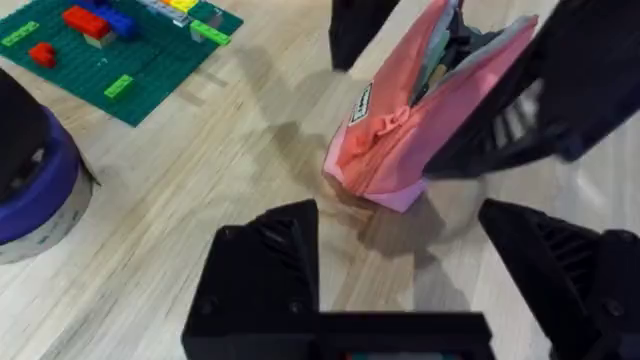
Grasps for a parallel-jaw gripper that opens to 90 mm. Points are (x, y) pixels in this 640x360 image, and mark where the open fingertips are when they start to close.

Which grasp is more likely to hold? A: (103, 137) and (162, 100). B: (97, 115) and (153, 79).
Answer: B

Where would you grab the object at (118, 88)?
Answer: [[108, 84], [138, 102]]

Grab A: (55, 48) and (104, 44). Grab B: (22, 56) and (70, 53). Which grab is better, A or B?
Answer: B

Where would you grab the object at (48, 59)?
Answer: [[19, 62], [72, 58]]

